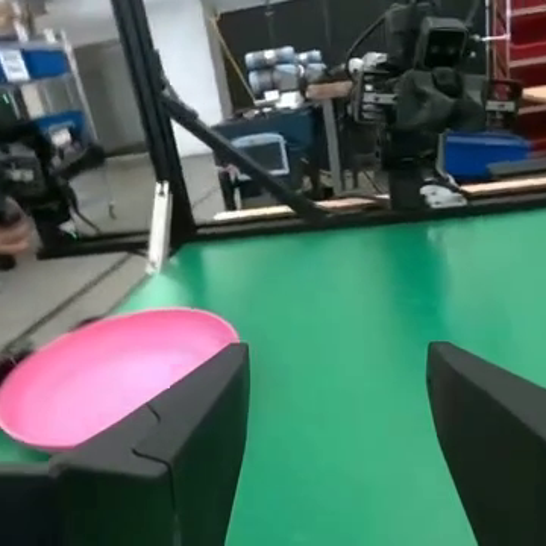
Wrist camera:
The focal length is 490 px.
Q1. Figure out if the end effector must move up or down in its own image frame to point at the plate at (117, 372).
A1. down

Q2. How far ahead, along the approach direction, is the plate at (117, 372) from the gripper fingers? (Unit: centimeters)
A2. 28.6

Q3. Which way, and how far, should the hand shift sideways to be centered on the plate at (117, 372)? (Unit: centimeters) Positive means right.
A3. -17.0

